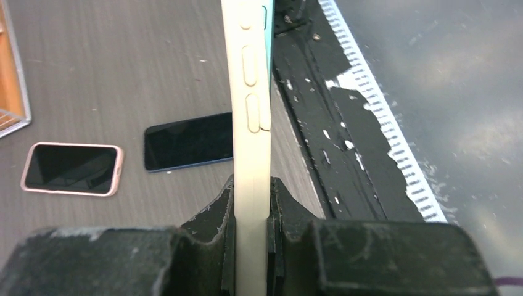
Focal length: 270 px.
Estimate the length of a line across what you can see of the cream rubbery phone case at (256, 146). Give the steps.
Real size ≈ 1.2 cm
Edges: (234, 148), (270, 146)
Apparent size = √((270 − 234)² + (148 − 146)²) = 36 px
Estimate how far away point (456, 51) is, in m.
0.39
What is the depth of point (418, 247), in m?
0.03
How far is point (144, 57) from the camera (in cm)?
44.7
